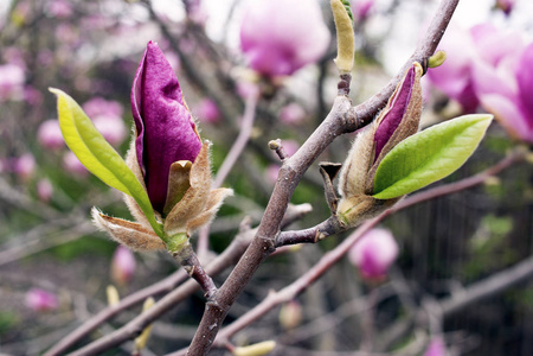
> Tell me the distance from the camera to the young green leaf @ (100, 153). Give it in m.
About 0.215 meters
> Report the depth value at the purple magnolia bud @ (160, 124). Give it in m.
About 0.234 meters
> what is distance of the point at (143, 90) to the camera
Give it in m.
About 0.232 meters
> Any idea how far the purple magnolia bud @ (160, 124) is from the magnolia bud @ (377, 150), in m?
About 0.073 meters
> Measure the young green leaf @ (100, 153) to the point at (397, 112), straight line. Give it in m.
About 0.095 meters
